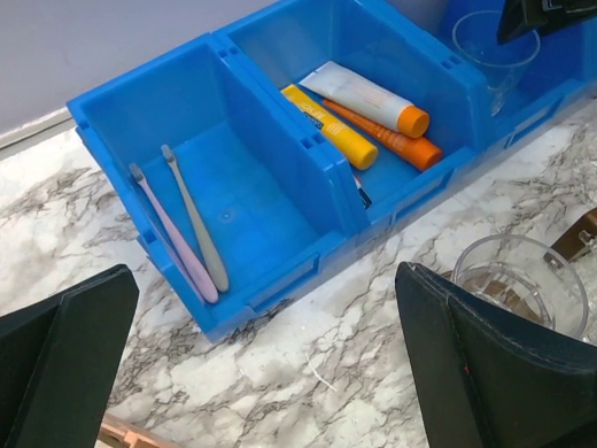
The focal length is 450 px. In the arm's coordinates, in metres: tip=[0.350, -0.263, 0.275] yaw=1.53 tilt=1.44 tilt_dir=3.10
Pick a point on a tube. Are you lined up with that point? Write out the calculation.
Tube: at (334, 82)
Where the gripper would land, going straight down: (294, 409)
Error right in the picture ~ 0.054 m
Error up in the picture ~ 0.338 m
Picture right, in the arm's axes = (cos(yaw), sin(yaw)) = (cos(1.53), sin(1.53)) = (0.041, 0.999)
Picture up, in the arm's axes = (-sin(yaw), cos(yaw)) = (-0.999, 0.041)
Move = error right * picture right + error up * picture up = 0.054 * (0.041, 0.999) + 0.338 * (-0.999, 0.041) = (-0.335, 0.068) m
New position = tip + move = (0.350, -0.263) + (-0.335, 0.068) = (0.015, -0.195) m
Length of the move = sqrt((-0.335)**2 + 0.068**2) = 0.342 m
Lined up (within 0.02 m)? 0.342 >= 0.02, so no
